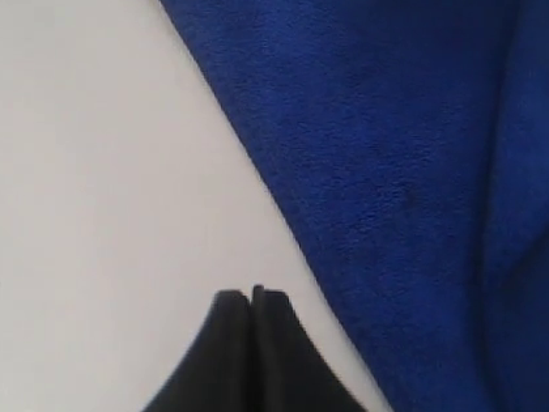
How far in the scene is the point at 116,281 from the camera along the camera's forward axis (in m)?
0.20

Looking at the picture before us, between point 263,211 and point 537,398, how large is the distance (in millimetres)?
96

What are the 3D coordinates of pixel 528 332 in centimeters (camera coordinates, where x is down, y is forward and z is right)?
(3.7, 19.7, 7.4)

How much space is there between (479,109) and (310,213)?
0.07 meters

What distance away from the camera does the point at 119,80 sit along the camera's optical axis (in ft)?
0.72

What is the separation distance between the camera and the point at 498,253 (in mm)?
203

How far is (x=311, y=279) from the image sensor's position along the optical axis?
0.672ft

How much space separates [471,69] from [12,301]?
0.549ft

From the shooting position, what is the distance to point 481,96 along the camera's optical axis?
218 millimetres

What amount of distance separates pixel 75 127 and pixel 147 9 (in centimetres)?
5.2

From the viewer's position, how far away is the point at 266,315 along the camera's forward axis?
10.4 cm

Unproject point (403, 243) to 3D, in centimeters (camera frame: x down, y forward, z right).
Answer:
(1.2, 20.4, 4.0)

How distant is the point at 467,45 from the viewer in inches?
8.83

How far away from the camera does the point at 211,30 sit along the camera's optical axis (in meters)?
0.23

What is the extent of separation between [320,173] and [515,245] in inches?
2.48

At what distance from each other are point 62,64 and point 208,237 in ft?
0.27

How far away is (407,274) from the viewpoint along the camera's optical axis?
202 millimetres

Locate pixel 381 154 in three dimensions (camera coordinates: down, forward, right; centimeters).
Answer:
(-1.7, 21.3, 3.5)
